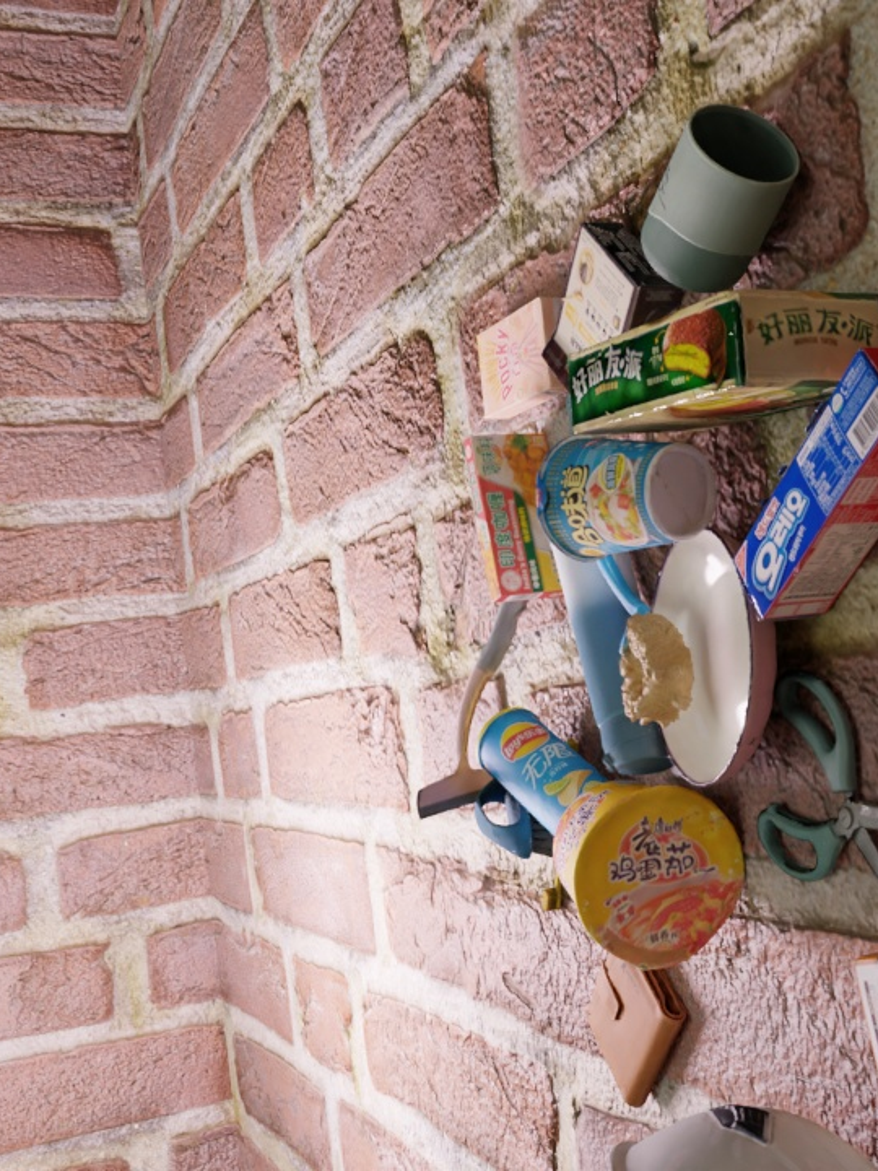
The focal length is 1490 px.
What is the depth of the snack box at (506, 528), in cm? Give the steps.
Edge pixels: (504, 433), (527, 598)
True size ≈ 15.4 cm
Size in the image = √((527 - 504)² + (598 - 433)²) = 167 px
Distance = focal length × true size / size in the image = 1490 × 15.4 / 167 = 137.4 cm
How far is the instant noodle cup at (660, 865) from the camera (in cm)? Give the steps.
Edge pixels: (554, 870), (745, 870)
True size ≈ 15.0 cm
Size in the image = 745 - 554 = 191 px
Distance = focal length × true size / size in the image = 1490 × 15.0 / 191 = 117.0 cm
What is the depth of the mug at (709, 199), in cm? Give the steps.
Edge pixels: (760, 115), (675, 286)
True size ≈ 13.3 cm
Size in the image = √((760 - 675)² + (286 - 115)²) = 191 px
Distance = focal length × true size / size in the image = 1490 × 13.3 / 191 = 103.8 cm
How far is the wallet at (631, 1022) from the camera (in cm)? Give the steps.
Edge pixels: (666, 972), (625, 1103)
True size ≈ 12.1 cm
Size in the image = √((666 - 625)² + (1103 - 972)²) = 137 px
Distance = focal length × true size / size in the image = 1490 × 12.1 / 137 = 131.6 cm
